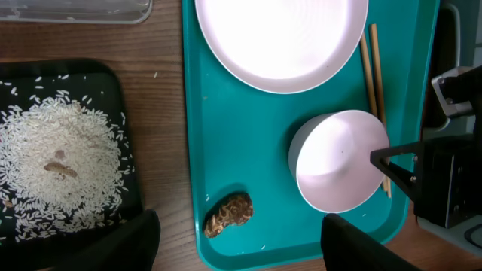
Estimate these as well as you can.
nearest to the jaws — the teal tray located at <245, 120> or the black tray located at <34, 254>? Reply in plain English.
Measured against the teal tray located at <245, 120> and the black tray located at <34, 254>, the gripper tips sit closer to the teal tray.
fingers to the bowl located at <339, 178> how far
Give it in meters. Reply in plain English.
Measured from the fingertips, the bowl located at <339, 178> is 0.266 meters away.
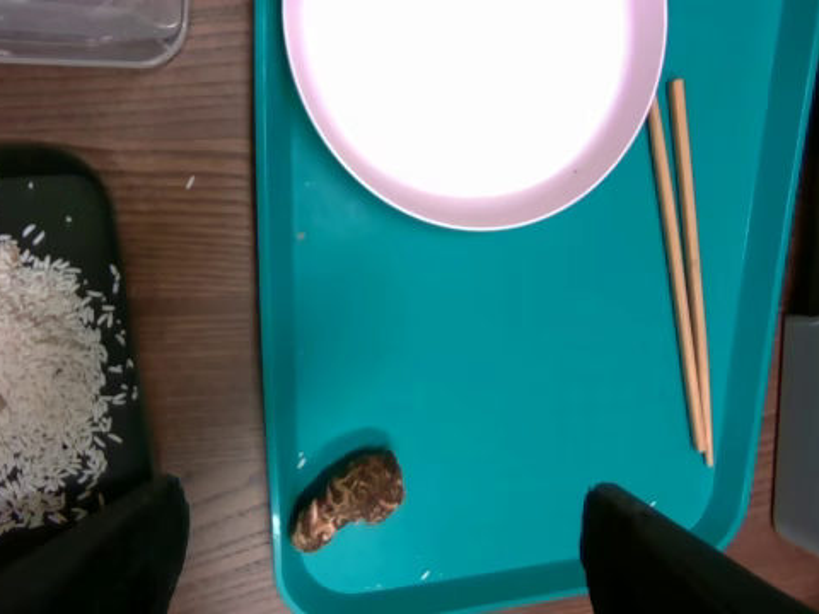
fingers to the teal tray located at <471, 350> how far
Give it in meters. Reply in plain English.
Measured from the fingertips, the teal tray is 0.219 meters away.
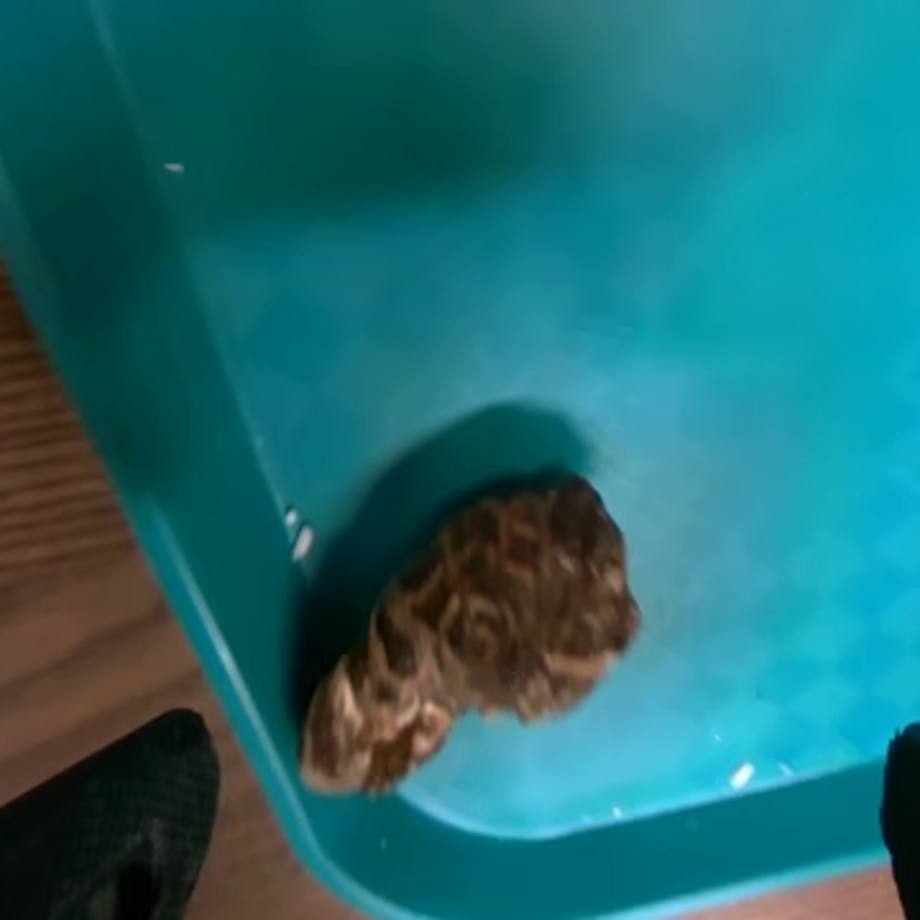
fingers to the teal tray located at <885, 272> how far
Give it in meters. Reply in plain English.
Measured from the fingertips, the teal tray is 0.092 meters away.
